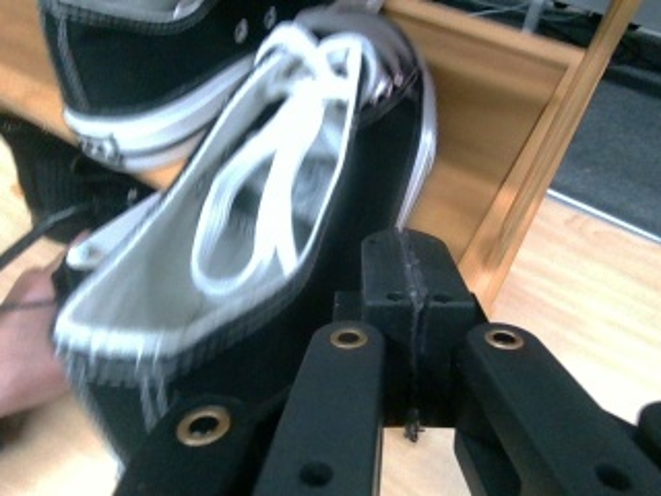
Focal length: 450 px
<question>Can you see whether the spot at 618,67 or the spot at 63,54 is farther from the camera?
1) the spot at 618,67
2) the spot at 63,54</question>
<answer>1)</answer>
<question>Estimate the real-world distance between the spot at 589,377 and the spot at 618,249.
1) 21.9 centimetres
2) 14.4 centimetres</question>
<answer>2)</answer>
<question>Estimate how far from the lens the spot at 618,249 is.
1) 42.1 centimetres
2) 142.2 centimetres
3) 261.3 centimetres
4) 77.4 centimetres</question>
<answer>1)</answer>
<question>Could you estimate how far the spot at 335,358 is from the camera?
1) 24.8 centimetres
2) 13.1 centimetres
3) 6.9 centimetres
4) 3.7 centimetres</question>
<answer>3)</answer>
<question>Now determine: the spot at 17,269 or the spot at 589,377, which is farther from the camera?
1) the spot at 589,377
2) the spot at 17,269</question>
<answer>2)</answer>
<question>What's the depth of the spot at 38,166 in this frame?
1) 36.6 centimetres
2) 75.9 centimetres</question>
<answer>1)</answer>
